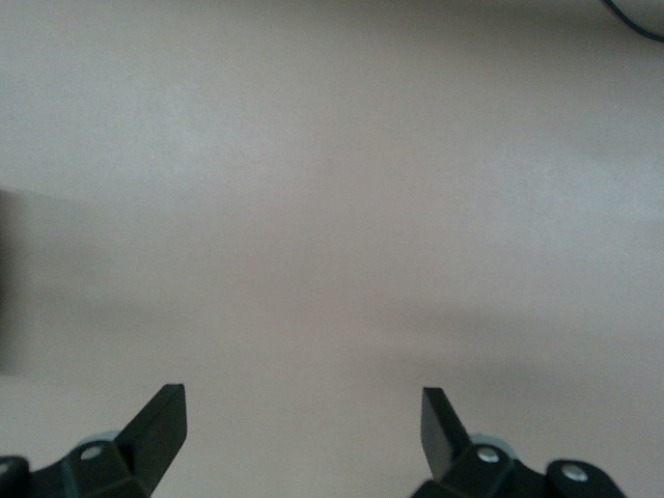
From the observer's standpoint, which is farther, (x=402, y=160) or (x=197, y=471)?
(x=197, y=471)

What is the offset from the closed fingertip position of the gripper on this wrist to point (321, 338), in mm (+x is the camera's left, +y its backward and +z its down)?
(7, -375, 58)

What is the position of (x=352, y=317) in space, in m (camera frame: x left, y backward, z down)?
(-0.023, -0.536, 0.090)

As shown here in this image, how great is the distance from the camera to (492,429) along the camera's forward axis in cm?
55.0

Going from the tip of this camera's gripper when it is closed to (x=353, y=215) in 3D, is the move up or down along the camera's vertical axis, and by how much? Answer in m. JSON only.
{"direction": "up", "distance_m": 0.105}

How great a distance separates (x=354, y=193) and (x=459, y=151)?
0.470 ft

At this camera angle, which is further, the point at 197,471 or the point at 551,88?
the point at 197,471

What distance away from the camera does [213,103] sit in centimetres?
50.8

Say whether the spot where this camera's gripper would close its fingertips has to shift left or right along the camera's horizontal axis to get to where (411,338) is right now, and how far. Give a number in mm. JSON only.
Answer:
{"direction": "right", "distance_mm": 114}

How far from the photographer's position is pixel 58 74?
506 mm

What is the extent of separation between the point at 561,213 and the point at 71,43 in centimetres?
66.3

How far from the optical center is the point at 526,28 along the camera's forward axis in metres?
0.493

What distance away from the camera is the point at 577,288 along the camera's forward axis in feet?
1.731

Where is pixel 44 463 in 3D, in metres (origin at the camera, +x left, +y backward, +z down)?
(0.410, -0.562, 0.300)

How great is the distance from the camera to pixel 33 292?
0.537 metres

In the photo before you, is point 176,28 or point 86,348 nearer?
point 176,28

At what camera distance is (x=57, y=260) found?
53.2 centimetres

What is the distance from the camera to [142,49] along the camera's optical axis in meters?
0.502

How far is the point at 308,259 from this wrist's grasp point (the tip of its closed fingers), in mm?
368

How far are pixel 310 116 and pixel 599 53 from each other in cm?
36.8

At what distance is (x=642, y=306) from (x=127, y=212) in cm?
69.4

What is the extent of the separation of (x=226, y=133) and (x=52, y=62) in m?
0.238

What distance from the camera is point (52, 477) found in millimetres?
103

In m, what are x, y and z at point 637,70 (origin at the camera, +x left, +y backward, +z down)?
(-0.378, -0.496, -0.225)

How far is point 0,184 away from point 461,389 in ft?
2.201
